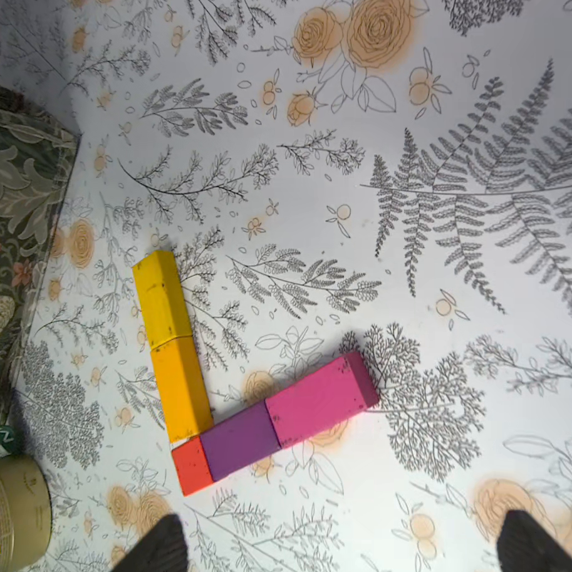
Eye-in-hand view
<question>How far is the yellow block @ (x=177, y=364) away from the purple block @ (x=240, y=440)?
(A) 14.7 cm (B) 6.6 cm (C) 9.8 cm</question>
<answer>(B) 6.6 cm</answer>
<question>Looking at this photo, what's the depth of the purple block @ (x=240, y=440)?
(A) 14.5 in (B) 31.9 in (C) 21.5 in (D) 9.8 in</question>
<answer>(D) 9.8 in</answer>
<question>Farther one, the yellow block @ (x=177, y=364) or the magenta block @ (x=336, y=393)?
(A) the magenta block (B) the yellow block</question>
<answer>(B) the yellow block</answer>
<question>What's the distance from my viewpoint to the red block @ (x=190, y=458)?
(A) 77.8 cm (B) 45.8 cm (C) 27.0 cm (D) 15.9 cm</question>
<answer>(C) 27.0 cm</answer>
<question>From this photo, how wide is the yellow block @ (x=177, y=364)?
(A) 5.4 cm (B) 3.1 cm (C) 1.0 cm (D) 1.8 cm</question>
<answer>(B) 3.1 cm</answer>
